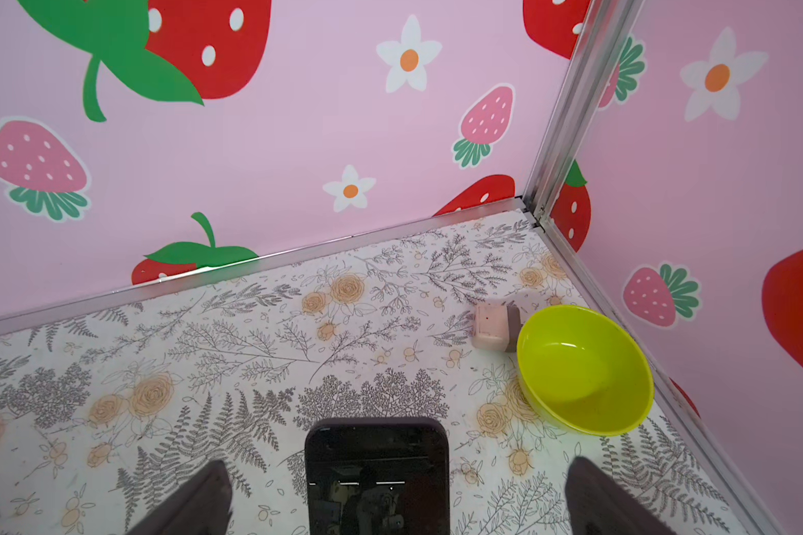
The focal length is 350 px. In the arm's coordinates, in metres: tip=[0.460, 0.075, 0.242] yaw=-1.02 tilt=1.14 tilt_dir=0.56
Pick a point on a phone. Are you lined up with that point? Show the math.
Phone: at (378, 516)
Spot straight below the gripper: (397, 524)
Gap right in the picture ≈ -0.010 m
Gap up in the picture ≈ 0.004 m
Picture right, in the arm's axes = (cos(yaw), sin(yaw)) = (cos(-1.02), sin(-1.02)) = (0.523, -0.852)
Picture up, in the arm's axes = (-sin(yaw), cos(yaw)) = (0.852, 0.523)
Move = gap right · picture right + gap up · picture up = -0.010 · (0.523, -0.852) + 0.004 · (0.852, 0.523) = (-0.002, 0.011) m
Goal = tip + move = (0.460, 0.075) + (-0.002, 0.011) = (0.458, 0.086) m
Length of the move = √((-0.002)² + 0.011²) = 0.011 m
Lined up (within 0.02 m)? 0.011 < 0.02, so yes
